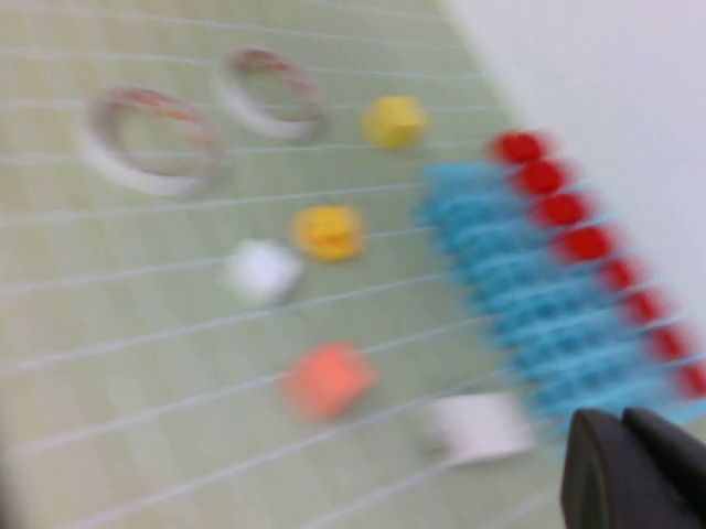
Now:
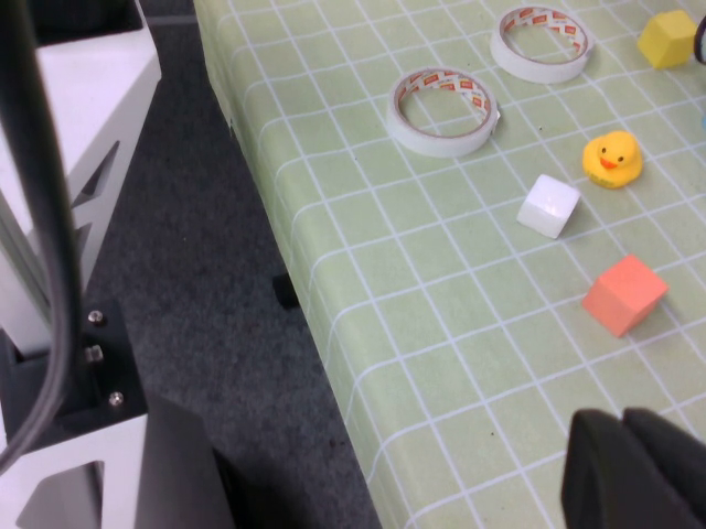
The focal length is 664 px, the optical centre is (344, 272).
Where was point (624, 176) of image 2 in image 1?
[334, 253]
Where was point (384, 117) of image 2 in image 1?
[77, 130]
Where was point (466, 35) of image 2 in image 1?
[193, 61]
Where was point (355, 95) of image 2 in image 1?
[45, 95]
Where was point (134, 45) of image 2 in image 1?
out of view
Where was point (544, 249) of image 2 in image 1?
[246, 319]
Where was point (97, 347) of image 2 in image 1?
out of view
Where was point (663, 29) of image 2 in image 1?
[389, 112]
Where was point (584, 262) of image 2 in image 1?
[286, 339]
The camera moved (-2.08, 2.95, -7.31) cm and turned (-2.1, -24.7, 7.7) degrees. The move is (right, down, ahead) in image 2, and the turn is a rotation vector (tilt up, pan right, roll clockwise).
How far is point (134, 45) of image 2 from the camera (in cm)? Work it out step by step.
Match in image 1: out of view, so can't triangulate
Depth ≈ 55.5 cm
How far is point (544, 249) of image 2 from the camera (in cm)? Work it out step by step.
Match in image 1: (246, 319)
Lens distortion: small
With the camera's turn undone = (246, 319) rotated by (2.1, 24.7, -7.7) degrees = (543, 289)
Parallax in y = 289 - 249 = 40 px
Pixels from centre = 289 - 272 = 17 px
Depth = (focal length × move down - pixels from centre × move ahead) / parallax = (664 × 2.95 - 17 × (-7.31)) / 40 = (1958.8 - (-124.27)) / 40 = 2083.07 / 40 = 52.1 cm
